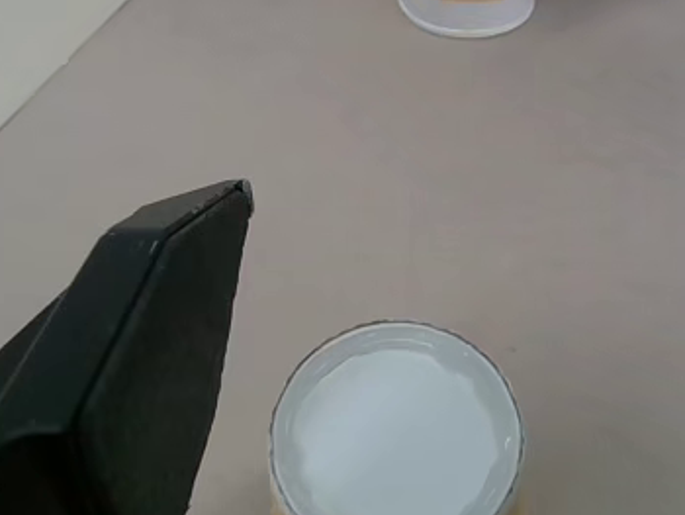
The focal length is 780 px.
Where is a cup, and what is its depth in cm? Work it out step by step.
Position in the image: (396, 441)
Opposite edges: (271, 471), (519, 471)
Apparent size = 519 − 271 = 248 px
True size ≈ 4.7 cm
Distance = focal length × true size / apparent size = 780 × 4.7 / 248 = 14.8 cm
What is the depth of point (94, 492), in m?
0.060
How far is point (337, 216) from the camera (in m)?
0.300
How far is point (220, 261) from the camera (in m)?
0.090
